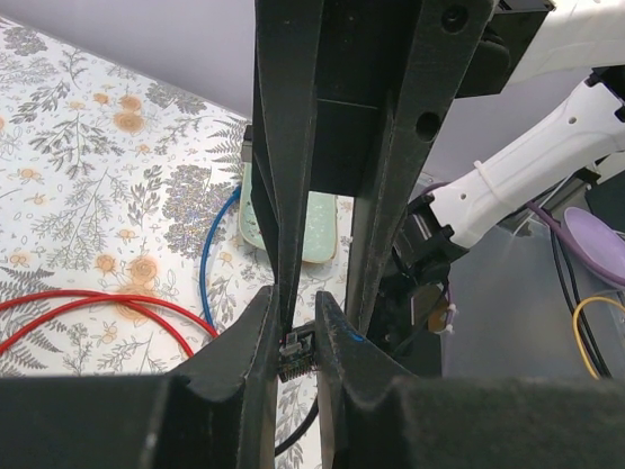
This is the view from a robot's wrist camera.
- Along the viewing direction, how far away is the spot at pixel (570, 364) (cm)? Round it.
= 66
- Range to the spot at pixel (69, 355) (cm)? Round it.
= 40
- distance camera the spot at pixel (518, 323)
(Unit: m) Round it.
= 0.67
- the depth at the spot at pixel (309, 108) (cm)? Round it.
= 14
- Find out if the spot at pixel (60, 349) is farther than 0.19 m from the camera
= Yes.
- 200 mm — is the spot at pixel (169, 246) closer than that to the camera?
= No.
